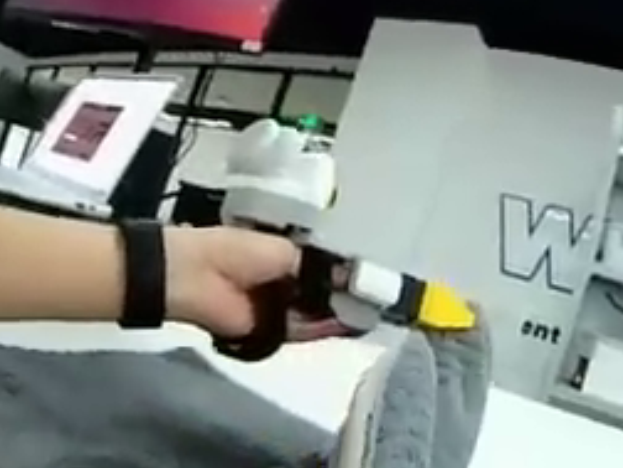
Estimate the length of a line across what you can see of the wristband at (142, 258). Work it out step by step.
Physical size ≈ 6.4 cm
Edges: (141, 221), (144, 327)
Size in the image = √((144 − 141)² + (327 − 221)²) = 106 px
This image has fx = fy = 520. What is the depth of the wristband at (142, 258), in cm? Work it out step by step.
Depth = focal length × physical size / size in the image = 520 × 6.4 / 106 = 31.4 cm
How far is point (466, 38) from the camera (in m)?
3.099
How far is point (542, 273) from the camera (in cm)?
268.5
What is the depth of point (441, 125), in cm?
304.9
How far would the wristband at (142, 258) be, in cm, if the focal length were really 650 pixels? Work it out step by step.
Depth = focal length × physical size / size in the image = 650 × 6.4 / 106 = 39.2 cm
